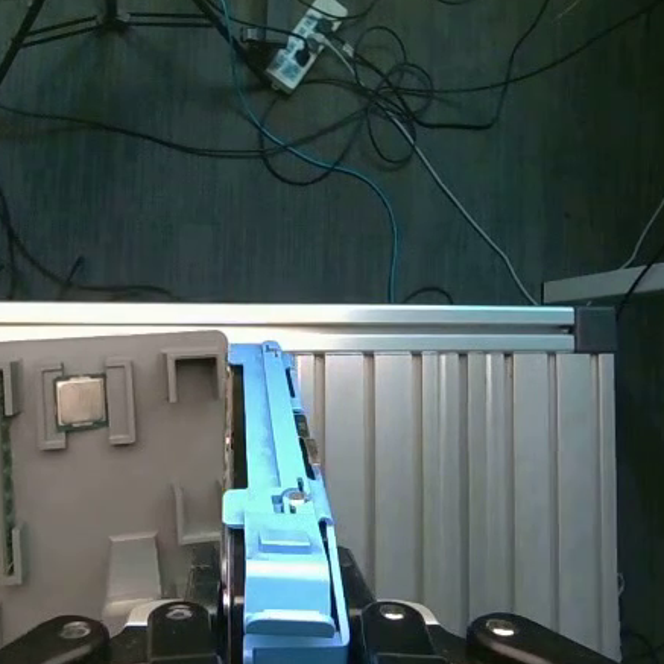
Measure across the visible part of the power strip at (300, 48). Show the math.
Actual size ≈ 24.1 cm
Edge pixels: (275, 85), (335, 1)
Size in the image = √((335 − 275)² + (85 − 1)²) = 103 px
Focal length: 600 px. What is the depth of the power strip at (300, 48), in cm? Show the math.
Distance = focal length × actual size ÷ size in the image = 600 × 24.1 ÷ 103 = 140.4 cm
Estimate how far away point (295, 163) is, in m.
1.353
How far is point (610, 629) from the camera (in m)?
0.498
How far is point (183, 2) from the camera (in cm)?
129.5
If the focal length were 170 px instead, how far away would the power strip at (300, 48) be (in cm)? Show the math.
Distance = focal length × actual size ÷ size in the image = 170 × 24.1 ÷ 103 = 39.8 cm
